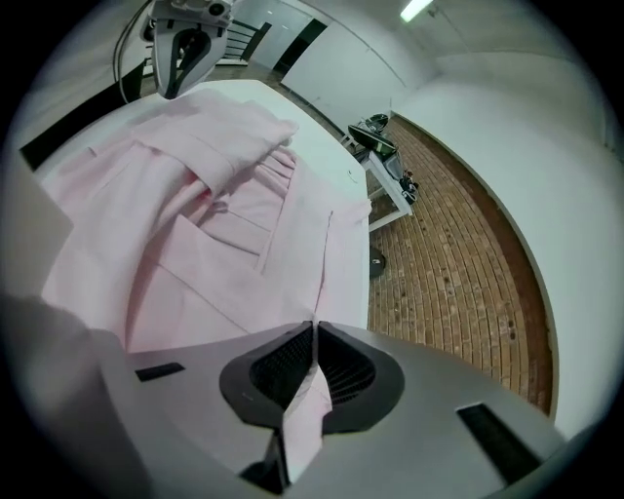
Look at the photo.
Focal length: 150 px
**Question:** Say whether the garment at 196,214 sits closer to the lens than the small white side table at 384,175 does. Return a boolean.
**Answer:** True

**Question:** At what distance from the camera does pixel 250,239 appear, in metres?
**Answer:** 0.154 m

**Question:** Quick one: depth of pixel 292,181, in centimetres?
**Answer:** 22.2 cm

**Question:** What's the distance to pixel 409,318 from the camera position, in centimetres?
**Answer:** 92.3 cm

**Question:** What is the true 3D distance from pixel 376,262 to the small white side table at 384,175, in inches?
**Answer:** 29.4 in

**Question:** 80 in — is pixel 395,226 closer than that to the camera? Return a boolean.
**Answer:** True

